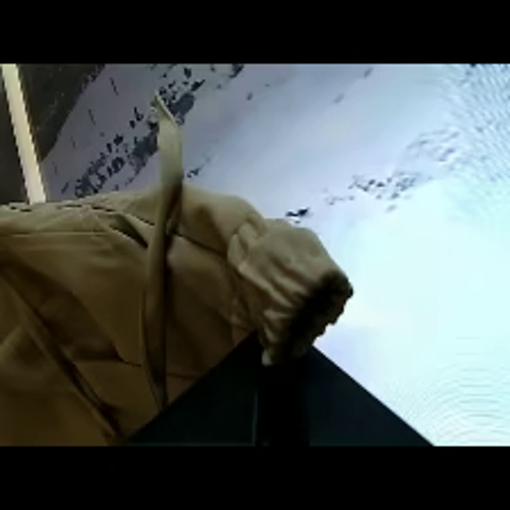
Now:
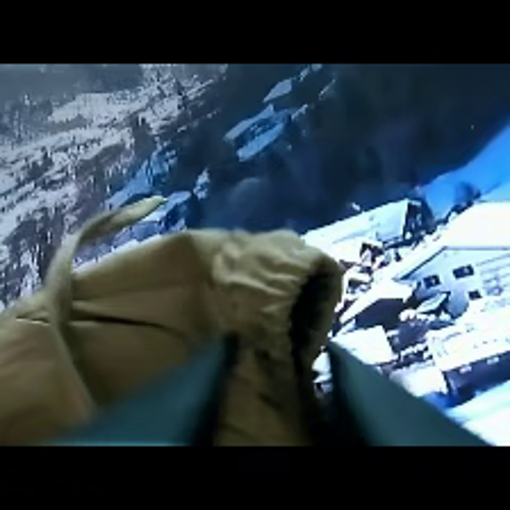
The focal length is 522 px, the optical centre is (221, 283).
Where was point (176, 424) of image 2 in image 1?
on the gripper
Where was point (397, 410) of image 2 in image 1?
on the gripper
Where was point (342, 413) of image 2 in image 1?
on the gripper
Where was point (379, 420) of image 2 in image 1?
on the gripper
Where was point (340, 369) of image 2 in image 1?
on the gripper
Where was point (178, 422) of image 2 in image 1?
on the gripper
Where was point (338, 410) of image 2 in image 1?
on the gripper
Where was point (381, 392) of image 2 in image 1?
on the gripper
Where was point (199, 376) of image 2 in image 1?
on the gripper
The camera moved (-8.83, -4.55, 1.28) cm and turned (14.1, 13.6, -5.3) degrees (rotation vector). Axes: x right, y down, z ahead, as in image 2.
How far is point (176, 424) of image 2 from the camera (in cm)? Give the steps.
Match in image 1: it moves with the camera, so can't triangulate
Estimated depth ≈ 10.6 cm
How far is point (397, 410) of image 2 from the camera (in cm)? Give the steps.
Match in image 1: it moves with the camera, so can't triangulate
Estimated depth ≈ 11.1 cm
